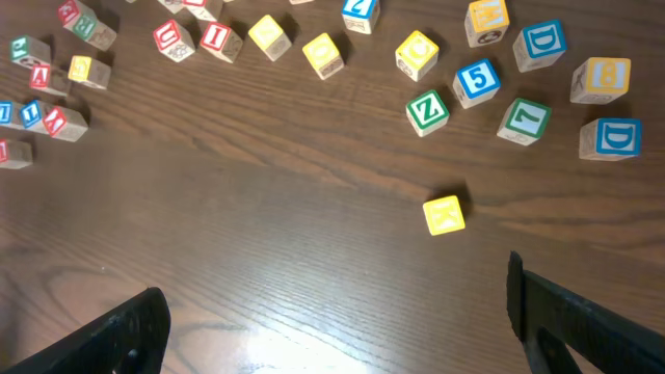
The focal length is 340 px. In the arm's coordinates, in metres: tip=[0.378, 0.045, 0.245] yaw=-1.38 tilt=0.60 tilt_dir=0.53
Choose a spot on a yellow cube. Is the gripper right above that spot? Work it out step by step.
Yellow cube: pixel (442, 209)
Going straight down, the gripper lands at: (386, 252)
Error right in the image ≈ 0.052 m
Error up in the image ≈ 0.042 m
Image right, in the arm's axes = (cos(yaw), sin(yaw)) = (cos(-1.38), sin(-1.38)) = (0.190, -0.982)
Image up, in the arm's axes = (-sin(yaw), cos(yaw)) = (0.982, 0.190)
Move = error right · image right + error up · image up = 0.052 · (0.190, -0.982) + 0.042 · (0.982, 0.190) = (0.051, -0.043) m
Target = tip + move = (0.378, 0.045) + (0.051, -0.043) = (0.429, 0.002) m
Distance to move = √(0.051² + (-0.043)²) = 0.067 m
Lined up (within 0.02 m)? 0.067 ≥ 0.02, so no
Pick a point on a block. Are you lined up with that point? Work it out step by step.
Block: pixel (610, 136)
Going straight down, the gripper lands at: (386, 252)
Error right in the image ≈ 0.187 m
Error up in the image ≈ 0.100 m
Image right, in the arm's axes = (cos(yaw), sin(yaw)) = (cos(-1.38), sin(-1.38)) = (0.190, -0.982)
Image up, in the arm's axes = (-sin(yaw), cos(yaw)) = (0.982, 0.190)
Move = error right · image right + error up · image up = 0.187 · (0.190, -0.982) + 0.100 · (0.982, 0.190) = (0.134, -0.165) m
Target = tip + move = (0.378, 0.045) + (0.134, -0.165) = (0.512, -0.120) m
Distance to move = √(0.134² + (-0.165)²) = 0.213 m
Lined up (within 0.02 m)? 0.213 ≥ 0.02, so no
